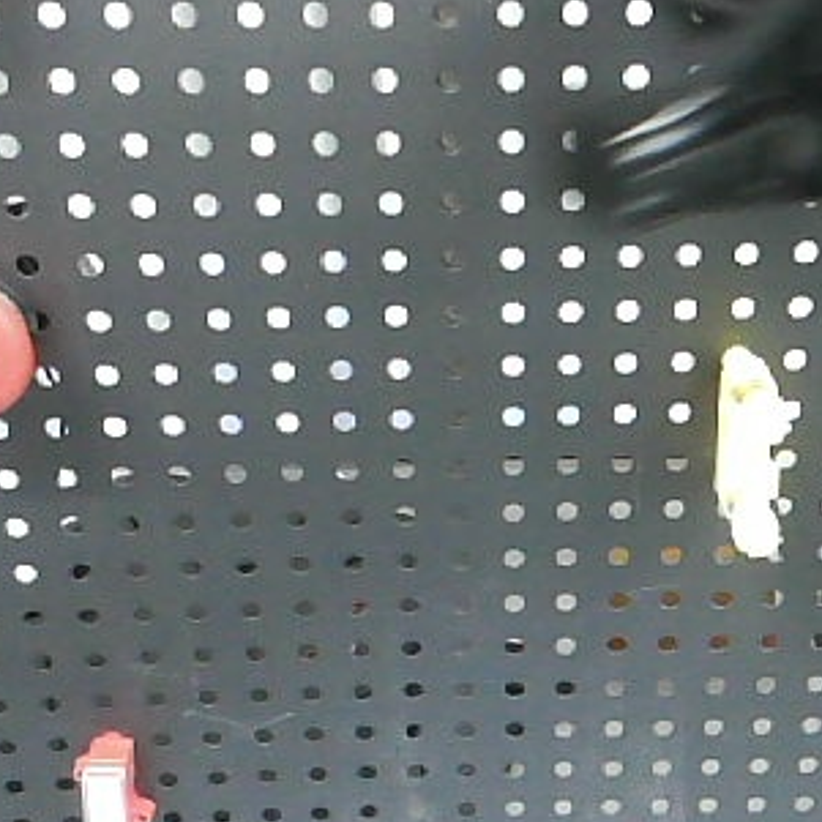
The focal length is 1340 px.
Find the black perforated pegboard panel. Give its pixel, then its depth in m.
(208, 542), 0.391 m
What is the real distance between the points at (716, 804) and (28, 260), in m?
0.27
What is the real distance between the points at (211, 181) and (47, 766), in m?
0.20
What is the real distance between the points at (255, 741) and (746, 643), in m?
0.16
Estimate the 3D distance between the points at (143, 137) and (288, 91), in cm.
3.9
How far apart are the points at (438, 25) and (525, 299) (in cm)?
7.5
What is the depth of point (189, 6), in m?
0.33
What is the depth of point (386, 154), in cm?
34.4
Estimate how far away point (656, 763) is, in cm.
43.3
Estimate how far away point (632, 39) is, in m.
0.33
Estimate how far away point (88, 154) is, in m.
0.34
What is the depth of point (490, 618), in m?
0.41
